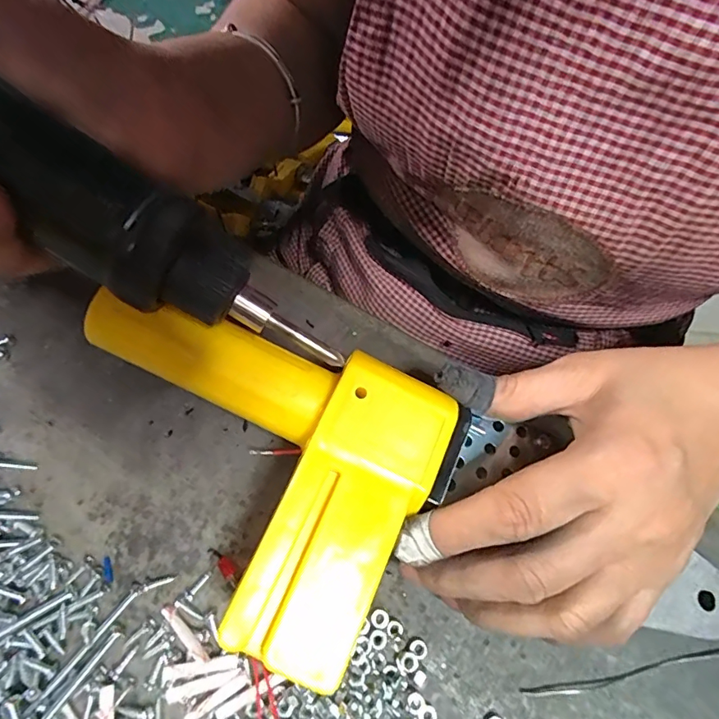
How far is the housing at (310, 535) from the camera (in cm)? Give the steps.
Edges: (84, 319), (435, 482)
True size ≈ 13.9 cm
Size in the image = √((435 - 84)² + (482 - 319)²) = 387 px
Focal length ≈ 470 px
Depth = focal length × true size / size in the image = 470 × 13.9 / 387 = 16.9 cm
